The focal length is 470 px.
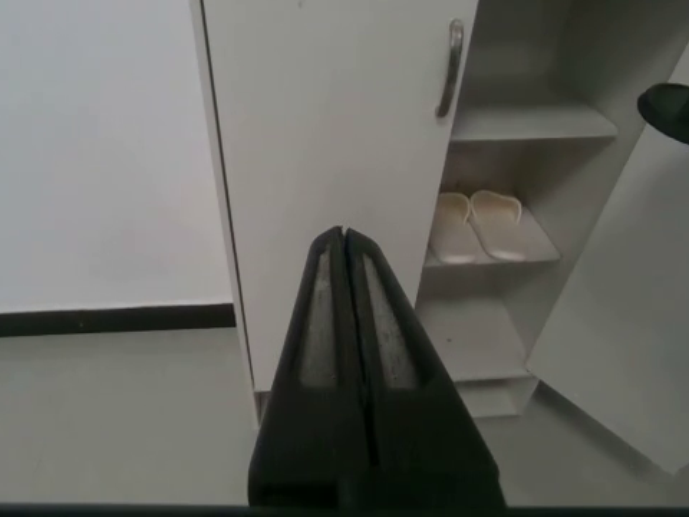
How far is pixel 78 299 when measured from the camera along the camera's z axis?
80.4 cm

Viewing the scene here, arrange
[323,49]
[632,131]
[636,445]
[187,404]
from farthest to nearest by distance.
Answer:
[187,404] → [636,445] → [632,131] → [323,49]

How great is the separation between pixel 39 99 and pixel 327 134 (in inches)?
17.05

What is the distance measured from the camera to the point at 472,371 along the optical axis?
71.6 centimetres

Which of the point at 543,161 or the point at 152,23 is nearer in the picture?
the point at 152,23

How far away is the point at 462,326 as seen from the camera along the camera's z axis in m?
0.77

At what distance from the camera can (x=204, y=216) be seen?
0.73m

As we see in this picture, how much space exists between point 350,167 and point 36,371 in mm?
713

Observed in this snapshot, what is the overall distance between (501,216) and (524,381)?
0.880 ft

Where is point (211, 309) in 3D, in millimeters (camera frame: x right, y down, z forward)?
(-245, 94, 853)

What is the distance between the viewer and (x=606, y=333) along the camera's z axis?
59.4 centimetres

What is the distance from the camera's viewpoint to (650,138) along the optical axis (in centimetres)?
47.5

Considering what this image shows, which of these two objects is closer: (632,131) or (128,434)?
(632,131)

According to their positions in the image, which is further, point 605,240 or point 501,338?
point 501,338

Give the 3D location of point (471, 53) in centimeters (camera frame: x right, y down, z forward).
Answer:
(16.1, -26.3, 62.9)

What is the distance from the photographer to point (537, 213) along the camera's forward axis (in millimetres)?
697

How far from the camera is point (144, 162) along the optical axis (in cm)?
66.0

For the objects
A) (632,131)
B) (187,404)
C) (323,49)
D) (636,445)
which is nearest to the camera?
(323,49)

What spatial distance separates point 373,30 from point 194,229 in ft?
1.57

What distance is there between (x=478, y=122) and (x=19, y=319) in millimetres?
826

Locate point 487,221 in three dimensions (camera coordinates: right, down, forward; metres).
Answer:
(0.192, -0.050, 0.666)

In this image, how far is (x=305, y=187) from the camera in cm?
43.9

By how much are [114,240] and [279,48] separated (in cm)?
51.6
